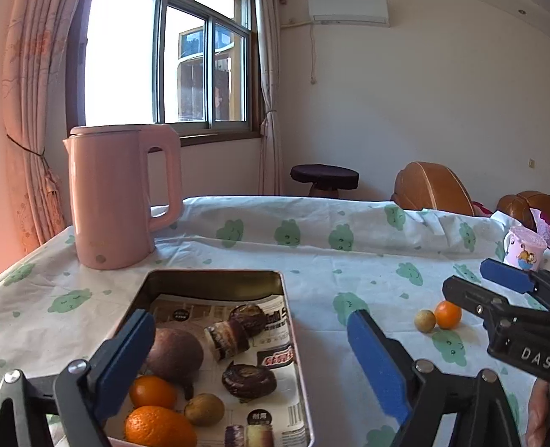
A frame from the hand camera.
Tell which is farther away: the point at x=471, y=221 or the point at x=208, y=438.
point at x=471, y=221
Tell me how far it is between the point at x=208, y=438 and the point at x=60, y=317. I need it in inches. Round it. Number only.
9
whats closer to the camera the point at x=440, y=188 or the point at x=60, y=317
point at x=60, y=317
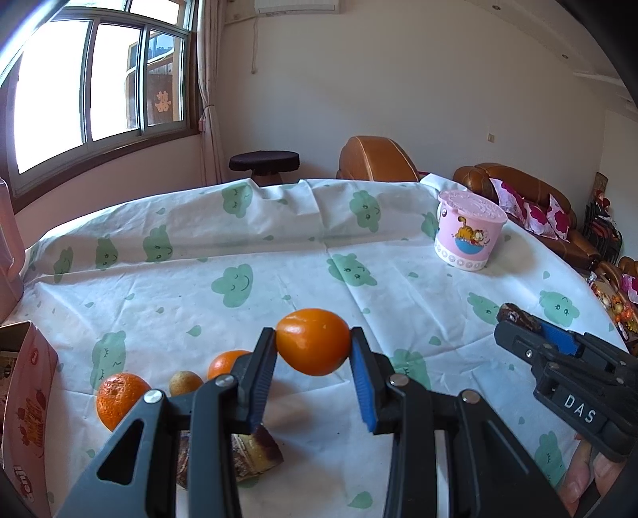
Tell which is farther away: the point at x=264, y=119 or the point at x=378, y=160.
point at x=264, y=119
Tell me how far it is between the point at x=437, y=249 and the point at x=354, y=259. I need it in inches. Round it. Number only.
5
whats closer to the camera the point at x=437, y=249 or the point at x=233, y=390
point at x=233, y=390
